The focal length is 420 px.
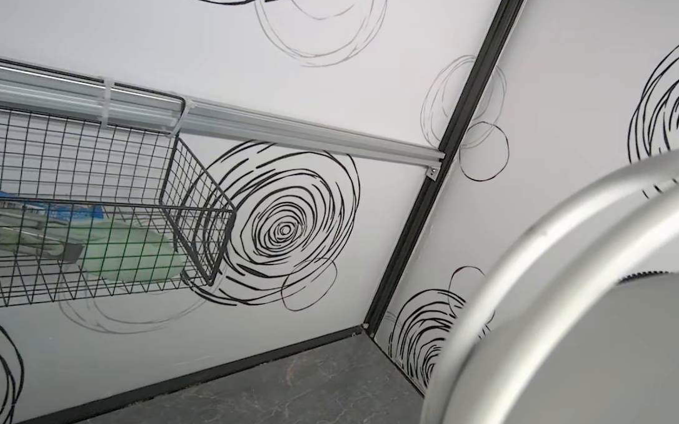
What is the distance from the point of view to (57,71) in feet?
1.490

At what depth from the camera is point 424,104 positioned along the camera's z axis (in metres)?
0.779

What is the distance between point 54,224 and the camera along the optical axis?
38.9 cm

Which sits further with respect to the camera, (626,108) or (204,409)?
(204,409)

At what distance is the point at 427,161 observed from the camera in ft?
2.717

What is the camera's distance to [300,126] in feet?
2.043

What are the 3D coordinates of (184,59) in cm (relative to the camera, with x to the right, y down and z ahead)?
(-16.7, -16.3, 53.0)

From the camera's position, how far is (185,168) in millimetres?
599

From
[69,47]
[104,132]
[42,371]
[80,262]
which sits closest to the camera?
[80,262]

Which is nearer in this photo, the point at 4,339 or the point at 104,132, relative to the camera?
the point at 104,132

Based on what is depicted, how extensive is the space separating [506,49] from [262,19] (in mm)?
484

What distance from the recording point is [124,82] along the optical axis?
1.677 feet

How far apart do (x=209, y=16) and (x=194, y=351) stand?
0.497m

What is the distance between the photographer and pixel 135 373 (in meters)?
0.723

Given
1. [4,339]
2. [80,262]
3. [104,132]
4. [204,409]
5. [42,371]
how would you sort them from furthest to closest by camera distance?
[204,409], [42,371], [4,339], [104,132], [80,262]

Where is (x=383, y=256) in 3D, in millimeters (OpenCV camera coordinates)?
(108, 94, 952)

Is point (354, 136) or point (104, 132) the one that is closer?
point (104, 132)

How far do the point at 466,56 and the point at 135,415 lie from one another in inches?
30.04

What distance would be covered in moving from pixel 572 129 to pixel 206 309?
68.3 centimetres

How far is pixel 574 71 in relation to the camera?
0.671m

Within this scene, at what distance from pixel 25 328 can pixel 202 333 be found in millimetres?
222

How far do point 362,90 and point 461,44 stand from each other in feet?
0.746

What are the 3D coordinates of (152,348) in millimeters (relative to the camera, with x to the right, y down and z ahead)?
(-270, 194, 722)
